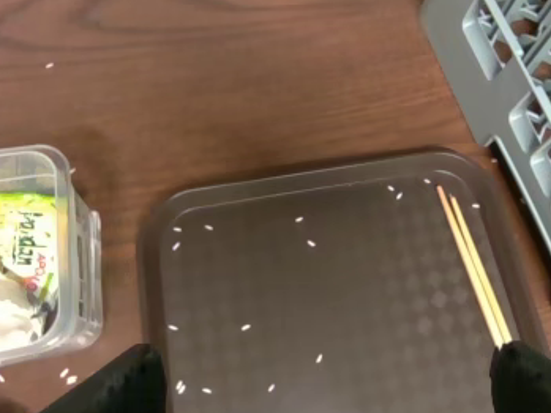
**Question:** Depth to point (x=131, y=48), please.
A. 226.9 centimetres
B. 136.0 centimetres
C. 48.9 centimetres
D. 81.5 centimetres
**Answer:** C.

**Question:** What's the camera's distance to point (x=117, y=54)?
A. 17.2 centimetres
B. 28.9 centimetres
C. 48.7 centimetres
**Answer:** C.

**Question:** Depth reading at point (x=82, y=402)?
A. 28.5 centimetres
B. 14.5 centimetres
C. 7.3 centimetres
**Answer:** C.

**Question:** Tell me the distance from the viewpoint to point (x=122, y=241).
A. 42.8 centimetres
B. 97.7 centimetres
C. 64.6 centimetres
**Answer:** A.

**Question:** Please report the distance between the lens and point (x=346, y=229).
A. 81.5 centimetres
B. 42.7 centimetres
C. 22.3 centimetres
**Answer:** B.

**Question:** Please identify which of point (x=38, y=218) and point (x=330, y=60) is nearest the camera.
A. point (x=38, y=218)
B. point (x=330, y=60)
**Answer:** A.

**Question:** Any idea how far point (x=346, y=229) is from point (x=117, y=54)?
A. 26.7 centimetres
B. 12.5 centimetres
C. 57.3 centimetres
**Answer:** A.

